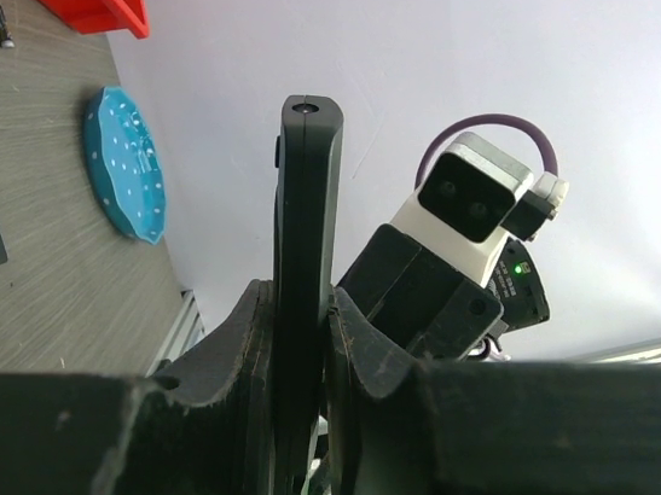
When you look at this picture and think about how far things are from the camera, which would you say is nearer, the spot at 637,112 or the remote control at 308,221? the remote control at 308,221
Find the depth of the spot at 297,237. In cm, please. 9.9 cm
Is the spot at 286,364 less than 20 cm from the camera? yes
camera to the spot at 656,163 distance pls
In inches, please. 31.7 in
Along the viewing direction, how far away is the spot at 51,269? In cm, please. 38.5 cm
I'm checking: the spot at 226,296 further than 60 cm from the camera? yes
